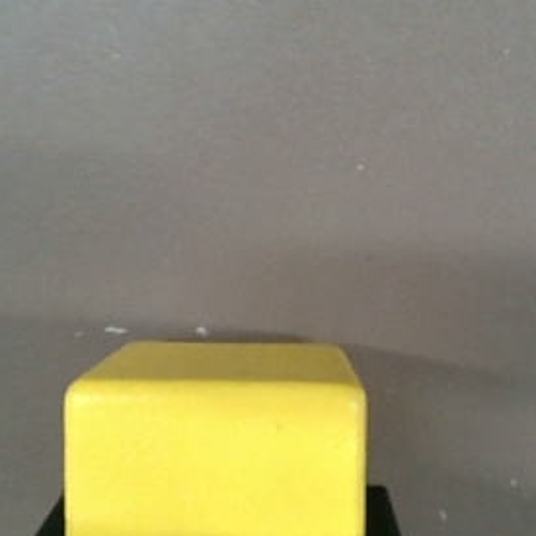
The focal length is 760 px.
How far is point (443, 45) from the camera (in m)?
0.165
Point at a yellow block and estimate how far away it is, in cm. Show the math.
Position in the image: (219, 478)
Opposite edges: (67, 508), (363, 508)
Span in the image = 363 - 67 = 296 px
Physical span ≈ 5.0 cm
Depth = focal length * physical span / span in the image = 760 * 5.0 / 296 = 12.8 cm
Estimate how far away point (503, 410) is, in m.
0.178
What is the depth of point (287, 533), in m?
0.127
